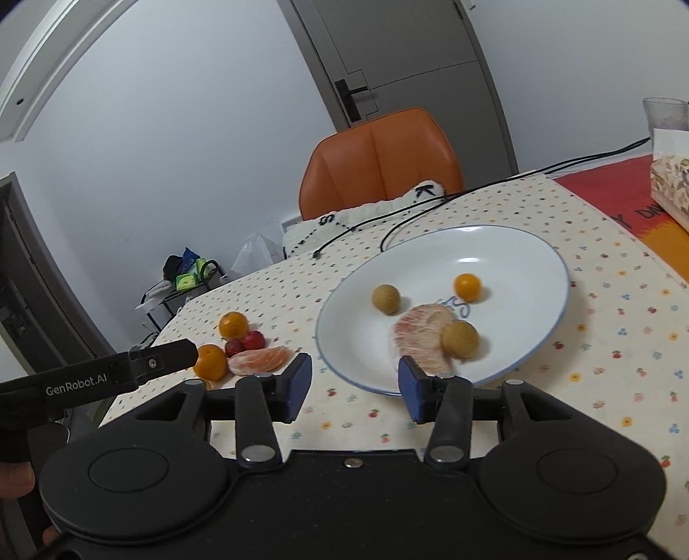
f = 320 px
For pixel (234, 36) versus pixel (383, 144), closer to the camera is pixel (383, 144).
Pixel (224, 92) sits 1.4 m from the camera.
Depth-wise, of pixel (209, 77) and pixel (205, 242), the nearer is pixel (209, 77).
